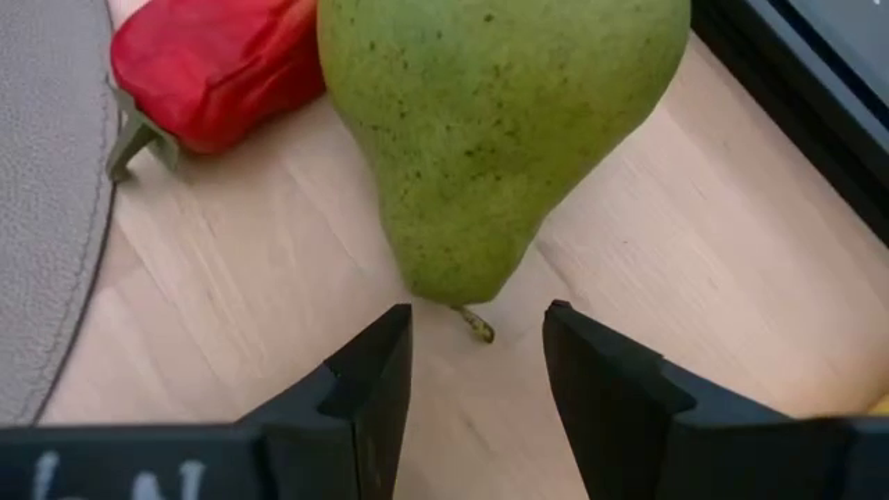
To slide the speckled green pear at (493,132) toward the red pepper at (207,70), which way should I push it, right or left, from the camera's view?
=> left
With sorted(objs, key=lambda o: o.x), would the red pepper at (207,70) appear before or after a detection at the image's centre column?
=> before
